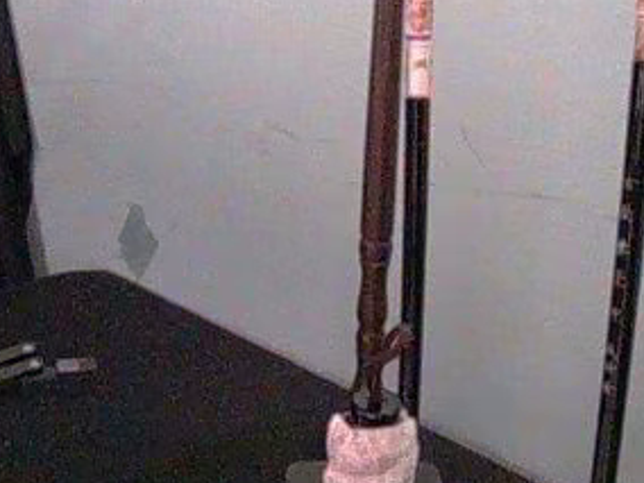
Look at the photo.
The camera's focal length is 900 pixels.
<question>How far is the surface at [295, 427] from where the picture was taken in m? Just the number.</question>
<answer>0.622</answer>
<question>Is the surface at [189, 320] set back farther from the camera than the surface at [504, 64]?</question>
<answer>yes</answer>
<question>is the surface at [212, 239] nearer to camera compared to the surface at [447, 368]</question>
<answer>no</answer>
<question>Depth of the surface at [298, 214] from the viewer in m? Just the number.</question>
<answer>0.670</answer>
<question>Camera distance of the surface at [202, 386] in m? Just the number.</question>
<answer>0.677</answer>
